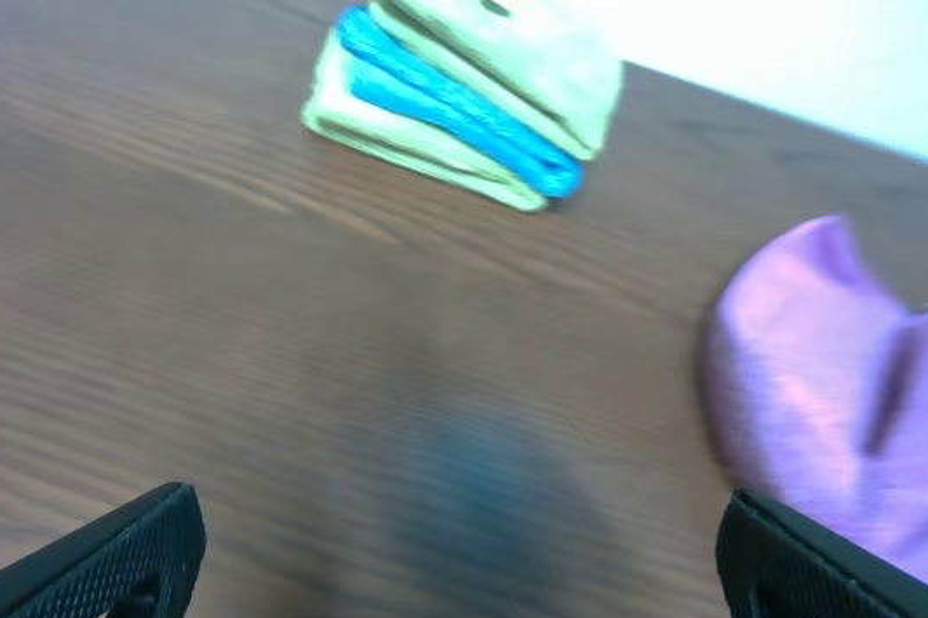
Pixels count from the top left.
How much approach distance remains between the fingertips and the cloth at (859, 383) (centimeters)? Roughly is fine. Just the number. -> 17
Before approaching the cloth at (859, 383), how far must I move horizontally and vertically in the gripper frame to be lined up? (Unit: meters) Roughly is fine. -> 0.21 right, 0.09 down
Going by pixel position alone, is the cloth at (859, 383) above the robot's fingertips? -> yes
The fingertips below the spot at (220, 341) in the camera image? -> yes
